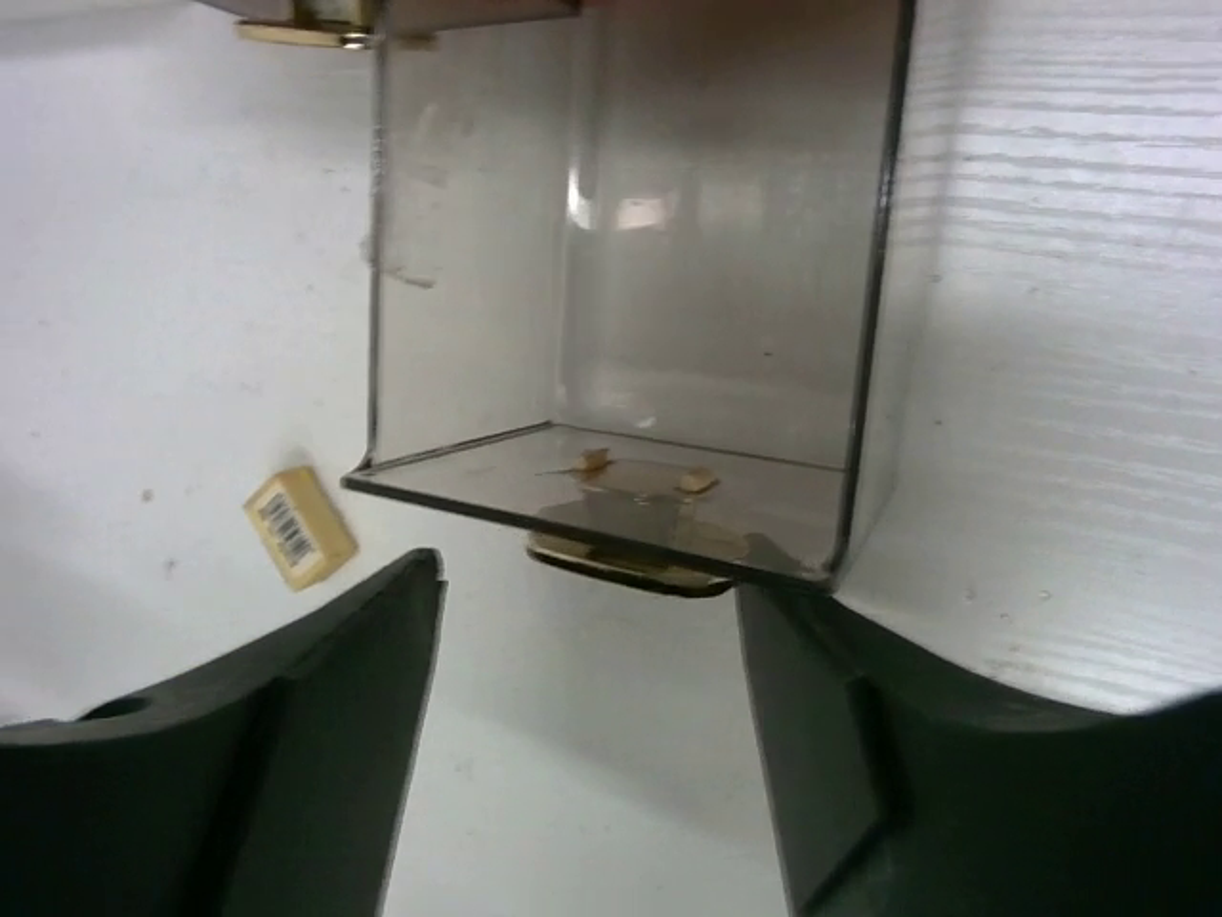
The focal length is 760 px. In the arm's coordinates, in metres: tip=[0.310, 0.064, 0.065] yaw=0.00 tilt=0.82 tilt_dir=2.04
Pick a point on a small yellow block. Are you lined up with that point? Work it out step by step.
Small yellow block: at (308, 539)
Going straight down, the gripper lands at: (664, 518)
Error right in the image: about -0.112 m
Error up in the image: about -0.014 m
Image right, in the arm's axes = (cos(yaw), sin(yaw)) = (cos(0.00), sin(0.00)) = (1.000, 0.000)
Image up, in the arm's axes = (-sin(yaw), cos(yaw)) = (0.000, 1.000)
Move = error right * image right + error up * image up = -0.112 * (1.000, 0.000) + (-0.014) * (0.000, 1.000) = (-0.112, -0.014) m
New position = tip + move = (0.310, 0.064) + (-0.112, -0.014) = (0.198, 0.050) m
Length of the move = sqrt((-0.112)^2 + (-0.014)^2) = 0.113 m
Lined up (within 0.02 m)? 0.113 >= 0.02, so no
